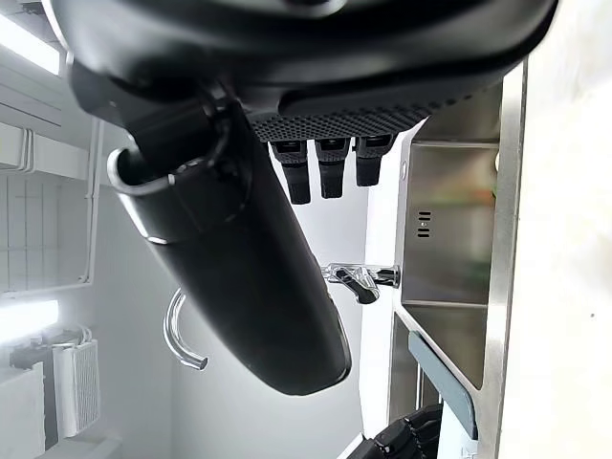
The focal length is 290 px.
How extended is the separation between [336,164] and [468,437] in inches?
10.45

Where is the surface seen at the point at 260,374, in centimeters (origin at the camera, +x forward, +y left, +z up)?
(8.1, 1.3, -3.8)

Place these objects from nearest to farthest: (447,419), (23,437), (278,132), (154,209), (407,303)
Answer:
1. (154,209)
2. (278,132)
3. (447,419)
4. (407,303)
5. (23,437)

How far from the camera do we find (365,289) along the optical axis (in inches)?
19.06

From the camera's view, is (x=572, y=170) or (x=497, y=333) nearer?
(x=572, y=170)

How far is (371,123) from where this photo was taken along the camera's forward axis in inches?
3.07

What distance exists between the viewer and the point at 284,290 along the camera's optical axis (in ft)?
0.215

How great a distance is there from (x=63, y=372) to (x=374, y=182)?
227.6 cm

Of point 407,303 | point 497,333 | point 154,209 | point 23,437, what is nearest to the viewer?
point 154,209

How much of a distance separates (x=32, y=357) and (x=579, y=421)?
2.318m

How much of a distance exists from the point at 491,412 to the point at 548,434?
6.9 cm

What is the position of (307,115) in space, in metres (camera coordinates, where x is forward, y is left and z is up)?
(0.061, 0.000, 0.026)

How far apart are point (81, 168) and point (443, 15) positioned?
295.0 centimetres

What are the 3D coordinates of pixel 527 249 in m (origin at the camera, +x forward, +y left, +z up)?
(0.170, -0.131, -0.006)

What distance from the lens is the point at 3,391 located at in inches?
56.84

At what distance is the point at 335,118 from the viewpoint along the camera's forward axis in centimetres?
7.2

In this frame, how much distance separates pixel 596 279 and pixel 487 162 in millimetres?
414

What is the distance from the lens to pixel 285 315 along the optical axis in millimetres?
69

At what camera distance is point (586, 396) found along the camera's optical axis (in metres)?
0.118

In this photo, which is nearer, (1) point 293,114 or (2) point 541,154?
(1) point 293,114

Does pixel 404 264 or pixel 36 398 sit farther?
pixel 36 398

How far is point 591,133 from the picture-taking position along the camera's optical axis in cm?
12.0

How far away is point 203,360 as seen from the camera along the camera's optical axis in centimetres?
48.6
